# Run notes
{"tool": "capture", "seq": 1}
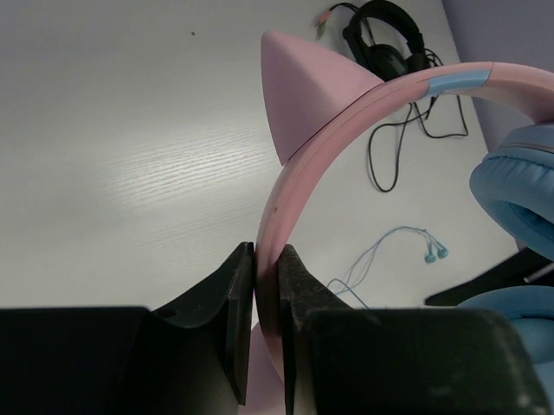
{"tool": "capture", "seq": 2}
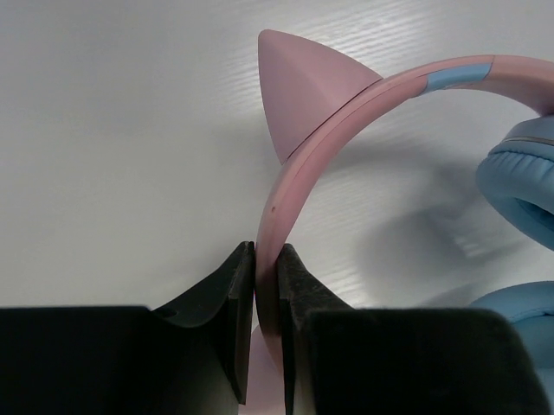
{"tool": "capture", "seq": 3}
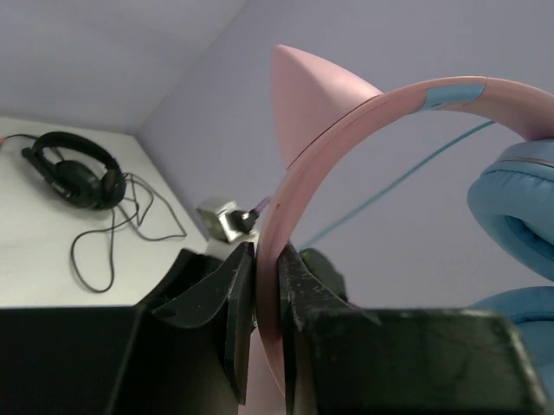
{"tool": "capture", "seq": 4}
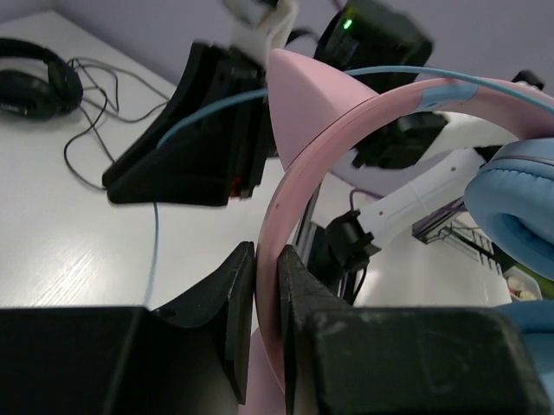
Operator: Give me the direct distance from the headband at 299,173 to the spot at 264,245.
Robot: 3.0 centimetres
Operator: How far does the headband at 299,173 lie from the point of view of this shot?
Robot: 12.8 centimetres
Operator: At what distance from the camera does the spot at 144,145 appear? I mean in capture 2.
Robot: 19.7 centimetres
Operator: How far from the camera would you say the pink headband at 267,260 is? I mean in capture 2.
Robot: 12.7 centimetres
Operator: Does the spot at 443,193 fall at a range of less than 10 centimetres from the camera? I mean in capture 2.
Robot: nope
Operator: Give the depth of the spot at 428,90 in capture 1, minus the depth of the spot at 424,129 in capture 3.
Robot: -54.6 centimetres
